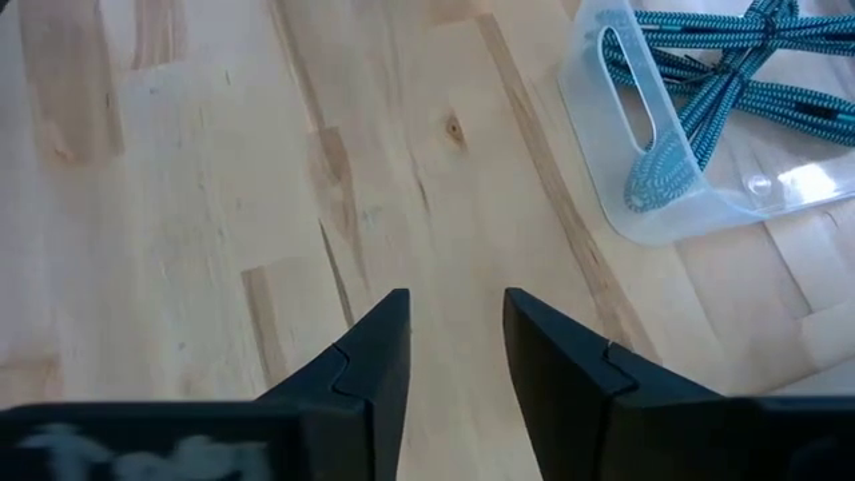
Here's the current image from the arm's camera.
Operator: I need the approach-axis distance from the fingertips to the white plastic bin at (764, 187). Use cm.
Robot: Close to 13.9 cm.
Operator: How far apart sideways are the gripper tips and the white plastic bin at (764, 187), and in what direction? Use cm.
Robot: 17.8 cm to the right.
